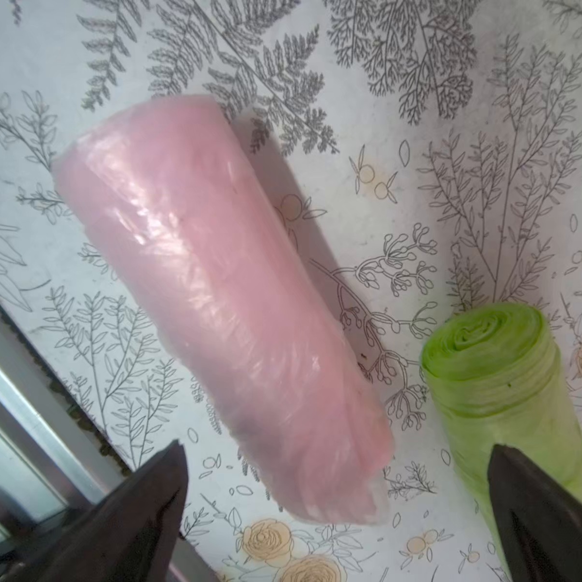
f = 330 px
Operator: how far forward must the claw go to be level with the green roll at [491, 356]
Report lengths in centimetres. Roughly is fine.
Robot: 4 centimetres or so.
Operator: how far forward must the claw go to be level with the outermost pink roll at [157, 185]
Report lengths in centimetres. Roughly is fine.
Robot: 3 centimetres or so.
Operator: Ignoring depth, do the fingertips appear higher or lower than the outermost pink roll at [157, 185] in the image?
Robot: The fingertips are lower in the image.
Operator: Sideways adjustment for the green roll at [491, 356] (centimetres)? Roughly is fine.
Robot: From here, 6 centimetres to the right.
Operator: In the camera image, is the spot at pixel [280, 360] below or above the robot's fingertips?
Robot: The spot at pixel [280, 360] appears above the robot's fingertips in the camera image.
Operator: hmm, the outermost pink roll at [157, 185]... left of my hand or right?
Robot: For the outermost pink roll at [157, 185], it's left.
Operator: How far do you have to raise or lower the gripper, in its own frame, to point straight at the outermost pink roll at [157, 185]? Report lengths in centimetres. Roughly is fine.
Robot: Go 7 centimetres up.
